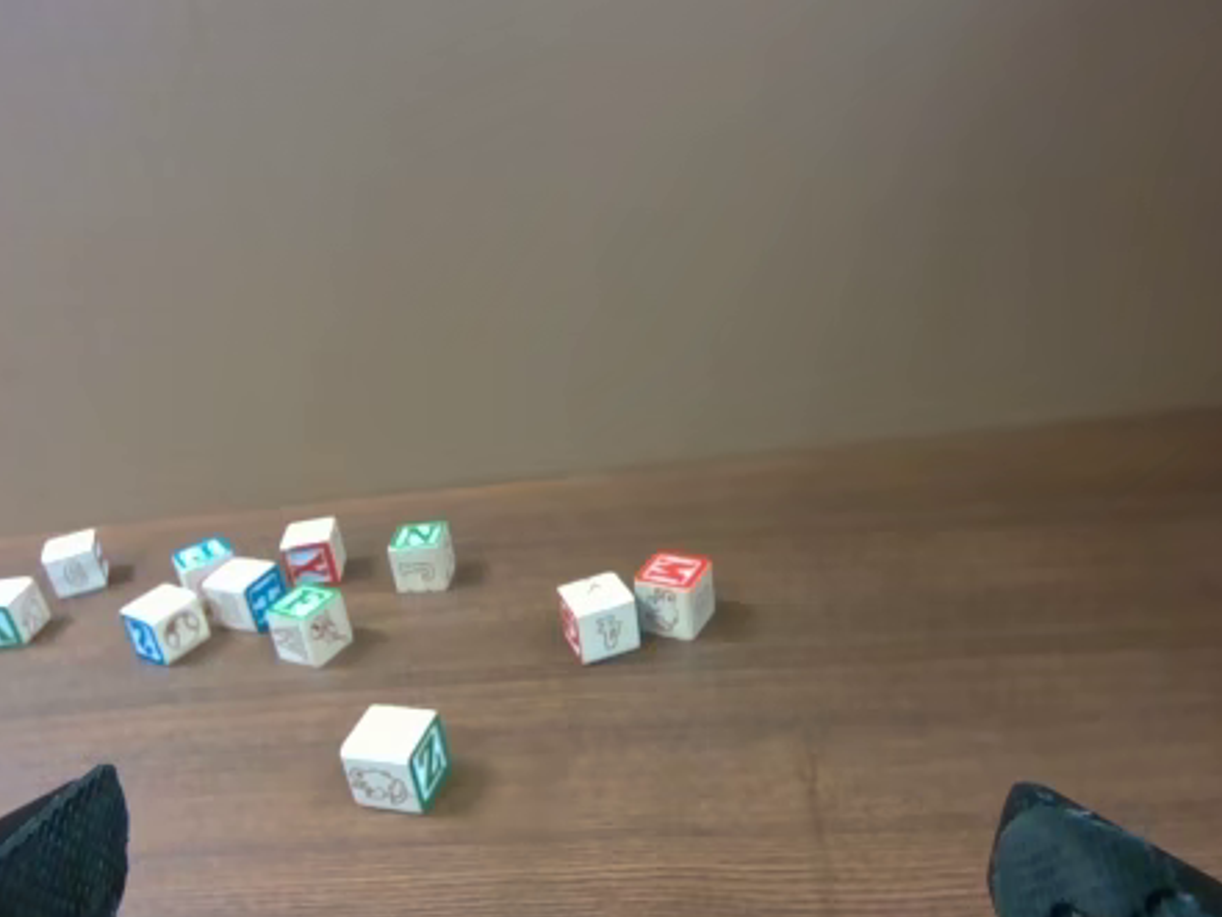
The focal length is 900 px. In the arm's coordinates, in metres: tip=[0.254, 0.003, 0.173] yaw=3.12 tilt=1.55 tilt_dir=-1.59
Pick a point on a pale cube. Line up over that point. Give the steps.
Pale cube: pixel (306, 619)
Going straight down, the gripper lands: below the image
Error right in the image ≈ -0.151 m
Error up in the image ≈ 0.310 m
Image right, in the arm's axes = (cos(yaw), sin(yaw)) = (cos(3.12), sin(3.12)) = (-1.000, 0.022)
Image up, in the arm's axes = (-sin(yaw), cos(yaw)) = (-0.022, -1.000)
Move = error right × image right + error up × image up = -0.151 × (-1.000, 0.022) + 0.310 × (-0.022, -1.000) = (0.144, -0.313) m
New position = tip + move = (0.254, 0.003) + (0.144, -0.313) = (0.398, -0.310) m
Distance to move = √(0.144² + (-0.313)²) = 0.345 m
Lined up to begin with (within 0.02 m)? 0.345 ≥ 0.02, so no
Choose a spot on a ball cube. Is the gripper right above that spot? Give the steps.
Ball cube: pixel (602, 633)
Going straight down, the gripper lands: below the image
Error right in the image ≈ -0.003 m
Error up in the image ≈ 0.288 m
Image right, in the arm's axes = (cos(yaw), sin(yaw)) = (cos(3.12), sin(3.12)) = (-1.000, 0.022)
Image up, in the arm's axes = (-sin(yaw), cos(yaw)) = (-0.022, -1.000)
Move = error right × image right + error up × image up = -0.003 × (-1.000, 0.022) + 0.288 × (-0.022, -1.000) = (-0.003, -0.288) m
New position = tip + move = (0.254, 0.003) + (-0.003, -0.288) = (0.251, -0.285) m
Distance to move = √((-0.003)² + (-0.288)²) = 0.288 m
Lined up (within 0.02 m)? 0.288 ≥ 0.02, so no
